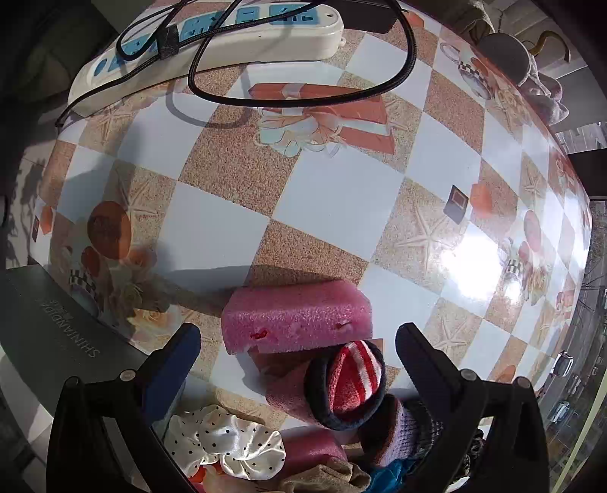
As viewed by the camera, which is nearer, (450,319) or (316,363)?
(316,363)

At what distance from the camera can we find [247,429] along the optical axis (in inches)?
5.13

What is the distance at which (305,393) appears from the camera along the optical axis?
0.113m

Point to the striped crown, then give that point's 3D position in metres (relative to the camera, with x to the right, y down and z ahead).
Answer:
[342, 383], at (0.024, 0.068, 0.112)

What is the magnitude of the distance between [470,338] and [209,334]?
0.210m

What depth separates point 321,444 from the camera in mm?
140

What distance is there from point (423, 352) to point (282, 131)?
140 millimetres

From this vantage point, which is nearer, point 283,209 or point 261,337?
point 261,337

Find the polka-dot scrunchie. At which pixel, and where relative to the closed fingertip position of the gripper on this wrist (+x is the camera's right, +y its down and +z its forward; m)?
[228, 444], offset (-0.045, 0.085, -0.020)

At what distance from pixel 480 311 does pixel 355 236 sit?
5.39 inches

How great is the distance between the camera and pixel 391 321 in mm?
146

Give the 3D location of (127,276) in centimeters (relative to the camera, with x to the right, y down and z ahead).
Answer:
(-11.9, 1.2, 13.1)

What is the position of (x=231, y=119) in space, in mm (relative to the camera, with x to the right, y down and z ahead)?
(-42, -88, 124)

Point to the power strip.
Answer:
(213,42)

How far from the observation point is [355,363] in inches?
4.68

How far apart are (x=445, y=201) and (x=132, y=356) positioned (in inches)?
10.20

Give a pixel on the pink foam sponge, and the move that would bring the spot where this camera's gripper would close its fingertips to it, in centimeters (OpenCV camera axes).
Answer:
(296,317), offset (0.0, -1.0, -3.2)

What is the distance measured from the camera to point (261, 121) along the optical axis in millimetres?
126

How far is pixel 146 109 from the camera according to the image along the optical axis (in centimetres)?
11.8

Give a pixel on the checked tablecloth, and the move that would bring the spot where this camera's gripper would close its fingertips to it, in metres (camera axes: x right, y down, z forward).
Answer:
[342,190], offset (0.027, -0.076, 0.003)

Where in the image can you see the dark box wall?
[65, 322]

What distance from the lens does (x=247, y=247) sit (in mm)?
134
